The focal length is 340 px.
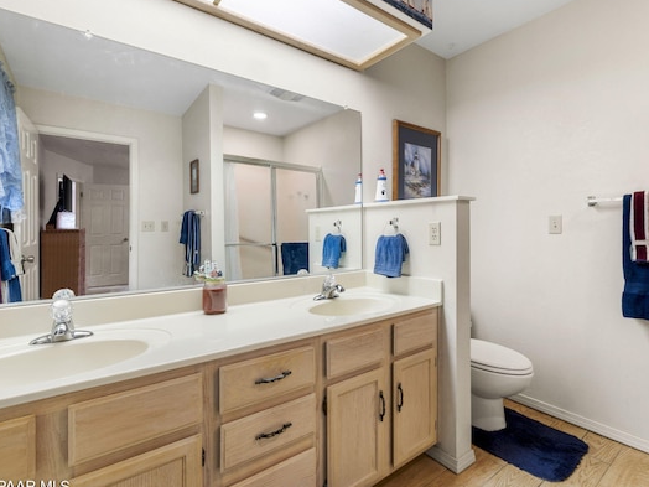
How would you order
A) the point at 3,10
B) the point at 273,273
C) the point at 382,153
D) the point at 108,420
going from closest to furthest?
the point at 108,420, the point at 3,10, the point at 273,273, the point at 382,153

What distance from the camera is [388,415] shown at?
141cm

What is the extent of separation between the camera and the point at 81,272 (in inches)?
51.4

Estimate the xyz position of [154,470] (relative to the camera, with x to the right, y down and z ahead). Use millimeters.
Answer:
(-431, 578, 887)

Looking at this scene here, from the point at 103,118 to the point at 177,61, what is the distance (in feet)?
1.30

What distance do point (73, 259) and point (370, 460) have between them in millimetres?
1377

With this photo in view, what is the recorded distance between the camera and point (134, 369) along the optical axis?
85 cm

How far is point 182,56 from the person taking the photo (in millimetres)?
1510

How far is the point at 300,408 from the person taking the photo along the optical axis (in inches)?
44.8

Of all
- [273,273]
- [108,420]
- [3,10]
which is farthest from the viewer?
[273,273]

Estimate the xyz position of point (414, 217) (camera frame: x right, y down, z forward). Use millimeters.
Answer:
(478, -137, 1766)

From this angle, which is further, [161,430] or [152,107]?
[152,107]

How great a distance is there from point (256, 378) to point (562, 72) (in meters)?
2.38

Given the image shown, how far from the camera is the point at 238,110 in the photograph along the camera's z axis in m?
1.67

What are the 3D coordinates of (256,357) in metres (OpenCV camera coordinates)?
(-0.20, 0.35, 1.05)

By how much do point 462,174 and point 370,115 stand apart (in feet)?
2.87

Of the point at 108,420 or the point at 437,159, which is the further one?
the point at 437,159

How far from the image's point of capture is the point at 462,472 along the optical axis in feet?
5.17

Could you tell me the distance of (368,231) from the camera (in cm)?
206

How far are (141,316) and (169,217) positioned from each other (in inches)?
16.4

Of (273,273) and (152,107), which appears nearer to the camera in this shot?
(152,107)

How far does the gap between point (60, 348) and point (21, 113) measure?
81 centimetres

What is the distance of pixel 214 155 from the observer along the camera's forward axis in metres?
1.60
